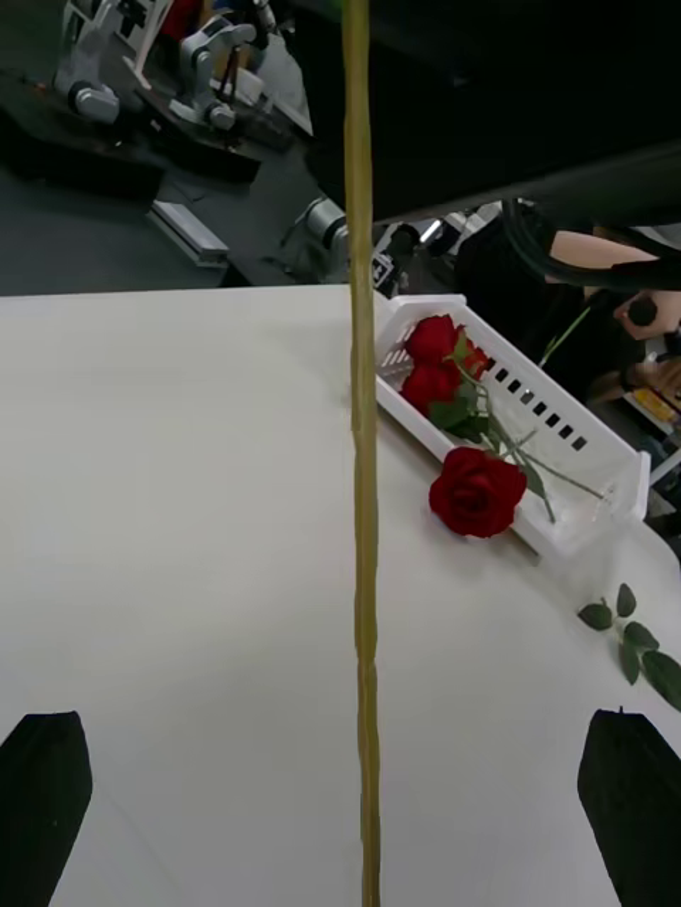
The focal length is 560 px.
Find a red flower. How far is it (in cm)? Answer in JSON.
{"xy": [468, 489], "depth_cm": 55.5}
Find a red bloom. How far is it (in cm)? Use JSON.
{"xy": [433, 337], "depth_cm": 70.9}
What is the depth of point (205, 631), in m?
0.346
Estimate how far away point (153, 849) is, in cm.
25.1
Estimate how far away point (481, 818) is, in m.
0.354
